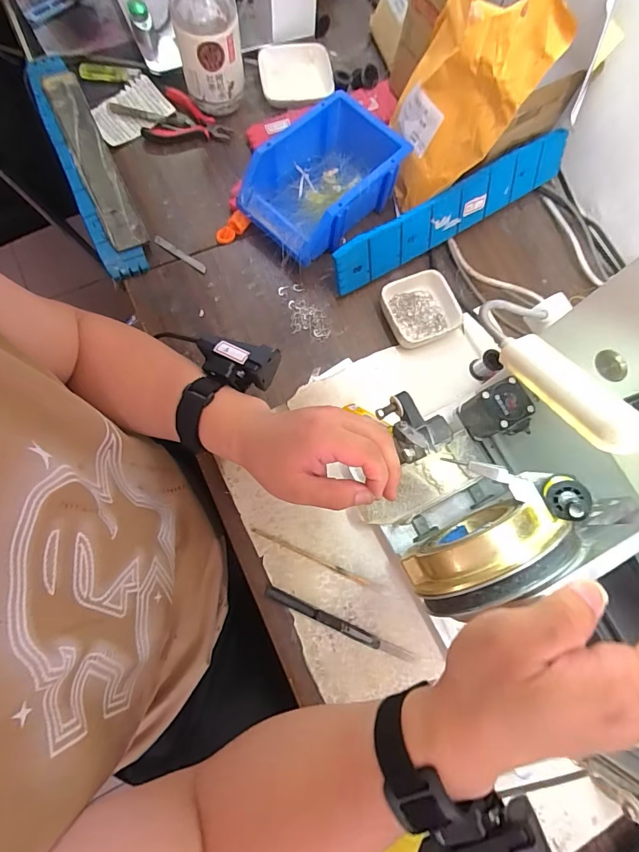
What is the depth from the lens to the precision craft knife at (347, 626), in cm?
44.6
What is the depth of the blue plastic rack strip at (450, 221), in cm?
53.9
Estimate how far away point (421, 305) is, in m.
0.515
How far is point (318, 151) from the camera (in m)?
0.493
